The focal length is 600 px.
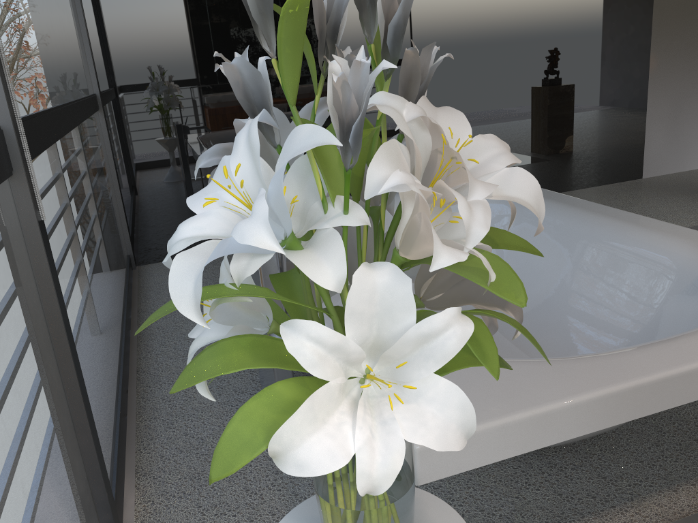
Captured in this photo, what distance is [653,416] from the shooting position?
189 cm

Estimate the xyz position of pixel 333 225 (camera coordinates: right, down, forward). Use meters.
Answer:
(-0.02, -0.03, 0.61)

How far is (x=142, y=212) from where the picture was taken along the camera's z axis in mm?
3798

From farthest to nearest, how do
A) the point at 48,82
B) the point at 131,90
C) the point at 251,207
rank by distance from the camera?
1. the point at 131,90
2. the point at 48,82
3. the point at 251,207

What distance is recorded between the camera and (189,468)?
1.84 meters

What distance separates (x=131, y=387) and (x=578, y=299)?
1734mm

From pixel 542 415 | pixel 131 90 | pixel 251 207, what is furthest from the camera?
pixel 131 90

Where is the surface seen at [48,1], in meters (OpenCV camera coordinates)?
(-1.74, -1.47, 3.50)

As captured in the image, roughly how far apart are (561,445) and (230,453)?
1.34 m

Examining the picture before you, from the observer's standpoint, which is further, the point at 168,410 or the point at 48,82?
the point at 48,82

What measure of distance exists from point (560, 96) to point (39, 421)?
13.9 feet

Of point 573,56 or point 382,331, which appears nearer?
point 382,331

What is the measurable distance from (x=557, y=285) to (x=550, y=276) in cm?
6

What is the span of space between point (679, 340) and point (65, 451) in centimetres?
191

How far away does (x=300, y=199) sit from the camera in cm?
65

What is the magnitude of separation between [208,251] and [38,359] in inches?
79.4

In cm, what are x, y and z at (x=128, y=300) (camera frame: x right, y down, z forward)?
(-113, 23, 308)

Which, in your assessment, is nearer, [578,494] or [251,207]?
[251,207]

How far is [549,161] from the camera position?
4646 mm

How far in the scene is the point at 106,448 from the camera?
2.23 meters

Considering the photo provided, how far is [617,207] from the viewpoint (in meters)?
4.21

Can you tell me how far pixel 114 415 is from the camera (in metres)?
2.43

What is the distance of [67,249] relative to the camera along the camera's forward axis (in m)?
2.50
